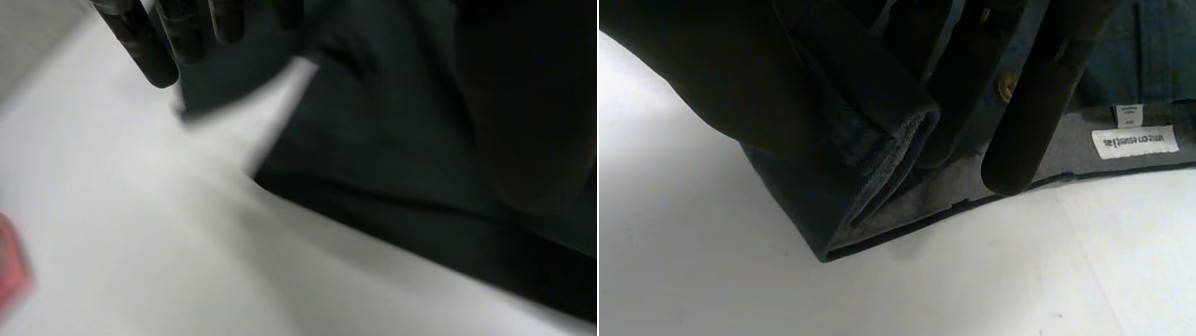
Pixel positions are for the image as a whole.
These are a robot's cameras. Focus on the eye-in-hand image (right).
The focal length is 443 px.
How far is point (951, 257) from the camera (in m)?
0.199
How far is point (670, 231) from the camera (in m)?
0.170
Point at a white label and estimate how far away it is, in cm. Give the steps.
Position in the image: (1134, 141)
Edges: (1133, 128), (1136, 156)
Apparent size = √((1136 - 1133)² + (156 - 128)²) = 28 px
Real size ≈ 1.6 cm
Distance = focal length · real size / apparent size = 443 · 1.6 / 28 = 25.3 cm
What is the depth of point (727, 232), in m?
0.176
